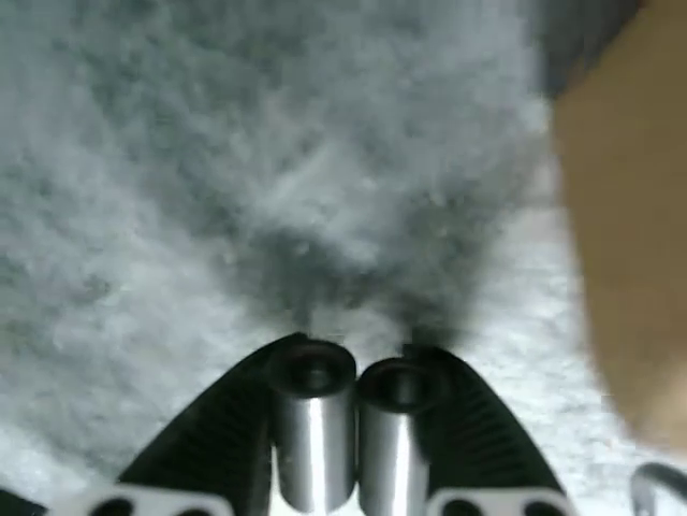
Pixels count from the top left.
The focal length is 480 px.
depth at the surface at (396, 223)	10 centimeters
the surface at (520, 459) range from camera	8 centimeters
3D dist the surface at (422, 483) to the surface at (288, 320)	5 centimeters
